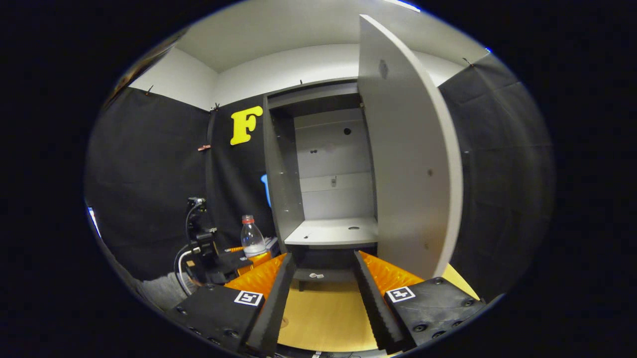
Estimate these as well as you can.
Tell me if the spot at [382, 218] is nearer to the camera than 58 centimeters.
Yep.
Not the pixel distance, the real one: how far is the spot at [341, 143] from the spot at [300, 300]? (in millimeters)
832 millimeters.
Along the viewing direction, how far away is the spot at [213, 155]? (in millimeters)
960 millimeters.
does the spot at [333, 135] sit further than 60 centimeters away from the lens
Yep.
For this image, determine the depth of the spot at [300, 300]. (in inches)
19.1 inches.
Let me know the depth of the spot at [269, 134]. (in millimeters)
512 millimeters.
